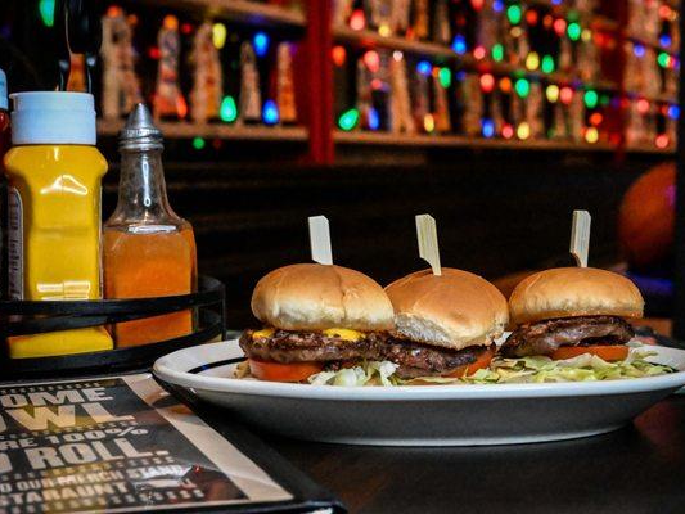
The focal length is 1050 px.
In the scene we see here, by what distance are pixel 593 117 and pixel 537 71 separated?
137cm

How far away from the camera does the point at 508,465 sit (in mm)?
683

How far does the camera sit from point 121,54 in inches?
124

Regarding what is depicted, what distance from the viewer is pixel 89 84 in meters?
1.11

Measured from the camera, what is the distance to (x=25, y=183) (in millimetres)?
971

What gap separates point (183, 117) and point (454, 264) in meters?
1.49

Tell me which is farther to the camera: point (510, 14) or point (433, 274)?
point (510, 14)

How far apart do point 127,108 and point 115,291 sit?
217 cm

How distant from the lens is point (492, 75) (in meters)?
6.28

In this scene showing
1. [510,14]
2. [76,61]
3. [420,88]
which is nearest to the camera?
[76,61]

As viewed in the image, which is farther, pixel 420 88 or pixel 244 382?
pixel 420 88

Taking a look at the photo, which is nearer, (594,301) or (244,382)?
(244,382)

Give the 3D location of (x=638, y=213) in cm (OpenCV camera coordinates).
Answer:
(73, -11, 258)

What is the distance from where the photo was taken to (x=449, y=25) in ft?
18.0

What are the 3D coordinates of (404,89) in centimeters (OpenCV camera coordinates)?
(29, -79, 492)

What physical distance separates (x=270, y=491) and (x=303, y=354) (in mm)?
263

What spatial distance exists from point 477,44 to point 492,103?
1.48 feet

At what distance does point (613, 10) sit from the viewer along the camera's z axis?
26.4 feet

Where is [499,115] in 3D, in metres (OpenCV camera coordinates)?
(0.93, -0.84, 6.19)

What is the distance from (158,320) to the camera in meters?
1.04

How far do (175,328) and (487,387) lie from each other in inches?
17.7

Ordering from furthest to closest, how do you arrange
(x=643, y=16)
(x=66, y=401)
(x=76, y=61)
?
(x=643, y=16), (x=76, y=61), (x=66, y=401)

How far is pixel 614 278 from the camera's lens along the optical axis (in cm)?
95
